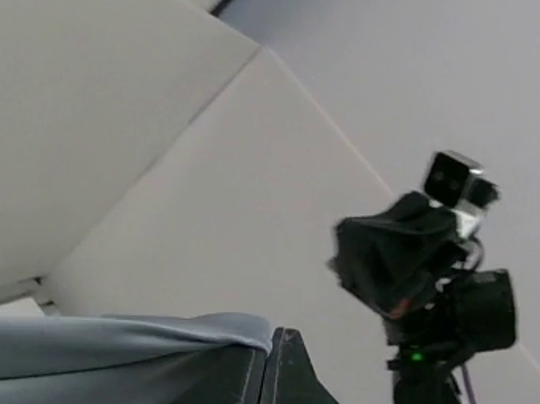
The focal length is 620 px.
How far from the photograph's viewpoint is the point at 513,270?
0.845 meters

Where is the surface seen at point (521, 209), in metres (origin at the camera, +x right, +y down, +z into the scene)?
(0.345, 0.011, 0.844)

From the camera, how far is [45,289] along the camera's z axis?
3.584 ft

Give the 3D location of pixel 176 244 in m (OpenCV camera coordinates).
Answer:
(-0.152, 0.071, 1.018)

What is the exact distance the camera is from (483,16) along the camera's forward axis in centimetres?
83.9

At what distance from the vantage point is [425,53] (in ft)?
2.854

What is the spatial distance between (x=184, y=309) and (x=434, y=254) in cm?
60.8

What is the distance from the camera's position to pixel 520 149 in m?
0.839

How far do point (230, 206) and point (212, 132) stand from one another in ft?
0.386

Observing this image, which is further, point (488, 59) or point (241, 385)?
point (488, 59)

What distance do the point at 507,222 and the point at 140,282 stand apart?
1.934 ft

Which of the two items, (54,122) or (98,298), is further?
(98,298)

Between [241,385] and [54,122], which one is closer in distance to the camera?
[241,385]

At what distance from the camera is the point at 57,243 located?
39.50 inches

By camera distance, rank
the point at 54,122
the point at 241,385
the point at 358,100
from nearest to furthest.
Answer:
the point at 241,385 < the point at 54,122 < the point at 358,100

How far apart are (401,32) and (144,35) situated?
36.5cm

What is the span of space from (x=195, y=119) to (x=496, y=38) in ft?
1.478

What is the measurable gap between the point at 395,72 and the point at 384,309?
49.8 centimetres

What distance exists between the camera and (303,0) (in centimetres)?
91.9

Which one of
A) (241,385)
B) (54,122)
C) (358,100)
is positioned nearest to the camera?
(241,385)

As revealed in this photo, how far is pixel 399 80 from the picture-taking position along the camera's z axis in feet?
2.906

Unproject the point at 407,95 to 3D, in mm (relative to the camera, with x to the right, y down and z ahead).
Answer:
(193, -147, 885)

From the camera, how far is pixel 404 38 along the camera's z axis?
87.7 cm
